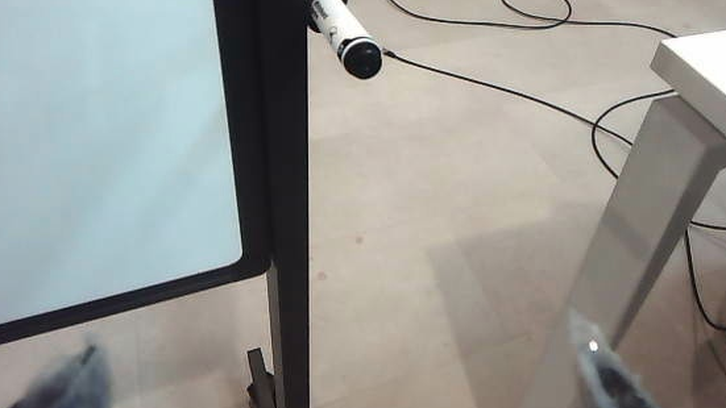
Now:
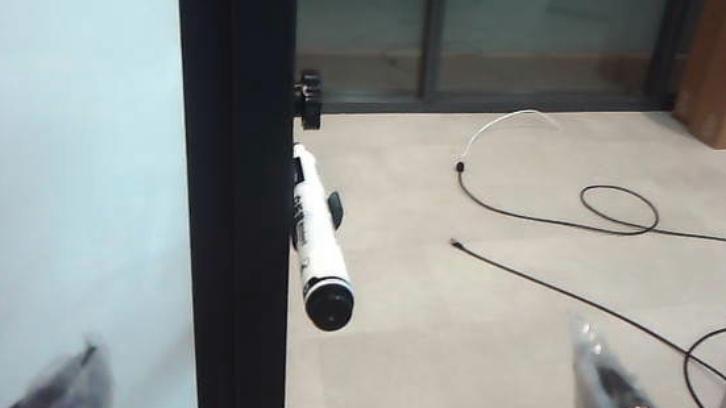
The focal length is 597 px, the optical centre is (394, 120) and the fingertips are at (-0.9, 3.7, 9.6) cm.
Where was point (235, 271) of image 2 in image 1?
[263, 50]
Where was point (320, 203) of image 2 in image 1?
out of view
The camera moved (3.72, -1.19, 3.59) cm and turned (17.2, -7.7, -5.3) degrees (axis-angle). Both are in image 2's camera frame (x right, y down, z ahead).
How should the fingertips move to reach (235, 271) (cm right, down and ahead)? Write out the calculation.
In image 1: (263, 50)
Lens distortion: small
Corrected for the turn = (263, 50) rotated by (-17.2, 7.7, 5.3) degrees = (344, 222)
Shift in x = 344 - 235 = 109 px
Pixels from centre = 344 - 394 = -50 px
Depth = (focal length * move right - pixels from centre * move ahead) / shift = (597 * 3.72 - (-50) * 3.59) / 109 = (2220.84 - (-179.5)) / 109 = 2400.34 / 109 = 22.0 cm
Right of the camera = (x - centre x) * depth / focal length = (235 - 394) * 22.0 / 597 = -5.9 cm
Down from the camera = (y - centre y) * depth / focal length = (271 - 120) * 22.0 / 597 = 5.6 cm
From the fingertips = (right, down, depth) - fingertips = (-5.9, 5.6, 22.0) - (-0.9, 3.7, 9.6) = (-5.0, 1.9, 12.4) cm
Is that point where the fingertips would close? no
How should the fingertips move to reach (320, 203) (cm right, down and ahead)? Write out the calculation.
In image 1: out of view, so can't triangulate
Estimated depth ~ 23.6 cm
Right of the camera = (x - centre x) * depth / focal length = (320 - 394) * 23.6 / 597 = -2.9 cm
Down from the camera = (y - centre y) * depth / focal length = (203 - 120) * 23.6 / 597 = 3.3 cm
From the fingertips = (right, down, depth) - fingertips = (-2.9, 3.3, 23.6) - (-0.9, 3.7, 9.6) = (-2.0, -0.4, 14.0) cm
Is that point where the fingertips would close? no
